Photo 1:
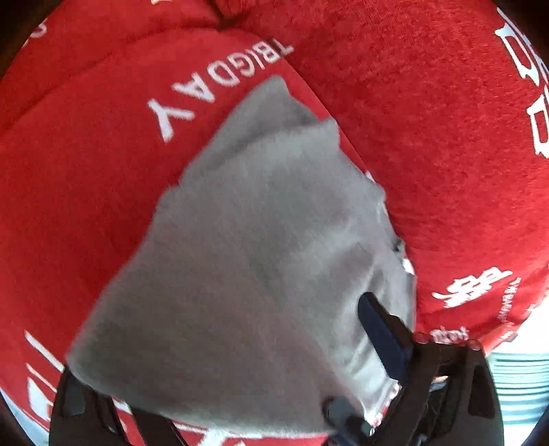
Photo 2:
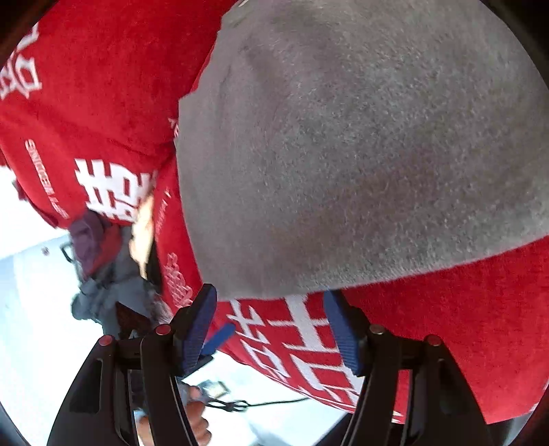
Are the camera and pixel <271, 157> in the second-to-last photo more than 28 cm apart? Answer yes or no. no
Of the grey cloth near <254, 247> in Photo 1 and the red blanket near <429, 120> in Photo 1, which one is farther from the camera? The red blanket is the farther one.
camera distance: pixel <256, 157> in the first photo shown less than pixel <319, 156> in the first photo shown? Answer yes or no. yes
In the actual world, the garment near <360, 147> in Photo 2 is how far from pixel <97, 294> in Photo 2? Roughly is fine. It's about 87 cm.
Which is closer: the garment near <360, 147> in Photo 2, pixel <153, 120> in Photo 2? The garment near <360, 147> in Photo 2 is the nearer one.
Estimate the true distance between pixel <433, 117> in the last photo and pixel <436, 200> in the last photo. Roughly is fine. I get 4 cm.
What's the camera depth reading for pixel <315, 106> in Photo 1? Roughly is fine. About 21 cm from the camera.
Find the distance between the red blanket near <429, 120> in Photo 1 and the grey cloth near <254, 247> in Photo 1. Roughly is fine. My estimate is 22 cm.
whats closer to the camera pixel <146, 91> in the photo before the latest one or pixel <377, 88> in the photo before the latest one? Pixel <146, 91> in the photo before the latest one, it seems.
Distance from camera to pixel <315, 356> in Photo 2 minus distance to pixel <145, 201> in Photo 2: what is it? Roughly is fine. Depth difference is -40 cm.
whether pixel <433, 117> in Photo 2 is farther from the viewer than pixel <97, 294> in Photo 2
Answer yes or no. no
